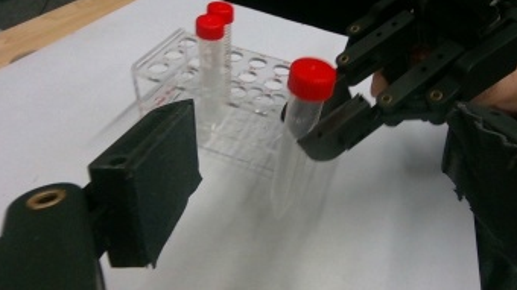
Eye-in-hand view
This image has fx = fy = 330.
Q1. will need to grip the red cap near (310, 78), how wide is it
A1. 2.0 centimeters

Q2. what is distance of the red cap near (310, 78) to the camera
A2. 14.4 centimeters

